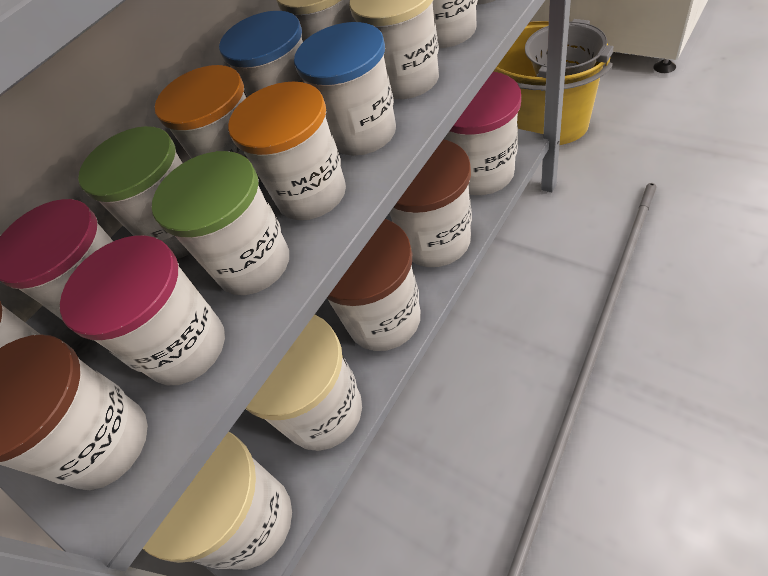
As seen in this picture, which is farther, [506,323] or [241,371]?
[506,323]

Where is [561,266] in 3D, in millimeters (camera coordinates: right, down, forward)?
(481, -58, 1443)

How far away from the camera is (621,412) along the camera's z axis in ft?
3.919

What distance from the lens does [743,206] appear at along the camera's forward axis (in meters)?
1.432

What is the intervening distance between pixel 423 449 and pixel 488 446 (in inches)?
5.87

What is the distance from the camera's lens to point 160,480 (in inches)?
24.57

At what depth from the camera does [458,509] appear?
115.0 cm

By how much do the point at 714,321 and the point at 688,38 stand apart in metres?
1.053

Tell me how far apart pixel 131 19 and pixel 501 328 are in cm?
102.8

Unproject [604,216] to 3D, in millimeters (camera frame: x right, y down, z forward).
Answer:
(624, -202, 1507)

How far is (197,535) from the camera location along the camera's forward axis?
797 mm

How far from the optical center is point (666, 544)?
1.037 meters

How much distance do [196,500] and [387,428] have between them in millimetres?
548

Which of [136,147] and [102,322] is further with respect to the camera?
[136,147]

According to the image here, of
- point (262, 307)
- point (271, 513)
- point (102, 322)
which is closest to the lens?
point (102, 322)

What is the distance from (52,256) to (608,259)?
127.0cm

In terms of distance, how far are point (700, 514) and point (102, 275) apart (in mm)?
1144

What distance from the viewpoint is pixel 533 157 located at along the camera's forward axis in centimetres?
141.7

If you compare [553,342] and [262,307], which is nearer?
[262,307]

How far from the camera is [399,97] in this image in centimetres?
93.7

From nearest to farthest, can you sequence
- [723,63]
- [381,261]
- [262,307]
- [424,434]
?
[262,307] < [381,261] < [424,434] < [723,63]

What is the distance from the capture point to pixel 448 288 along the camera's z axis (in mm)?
1237

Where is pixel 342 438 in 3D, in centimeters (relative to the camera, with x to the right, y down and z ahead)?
(-8.3, 30.2, 106.8)
